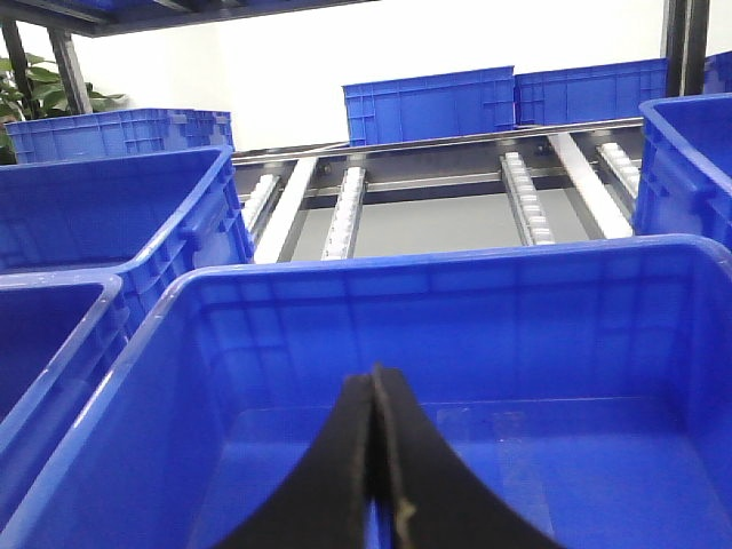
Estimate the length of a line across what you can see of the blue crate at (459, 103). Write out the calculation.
Physical size ≈ 43.1 cm
Edge pixels: (348, 117), (512, 97)
Apparent size = √((512 - 348)² + (117 - 97)²) = 165 px
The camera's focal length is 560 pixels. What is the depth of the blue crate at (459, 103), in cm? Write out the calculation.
Distance from the camera = focal length × physical size / apparent size = 560 × 43.1 / 165 = 146.3 cm
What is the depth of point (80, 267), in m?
0.873
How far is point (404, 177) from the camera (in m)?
1.139
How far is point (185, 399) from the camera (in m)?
0.459
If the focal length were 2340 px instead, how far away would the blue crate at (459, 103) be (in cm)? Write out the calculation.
Distance from the camera = focal length × physical size / apparent size = 2340 × 43.1 / 165 = 611.2 cm
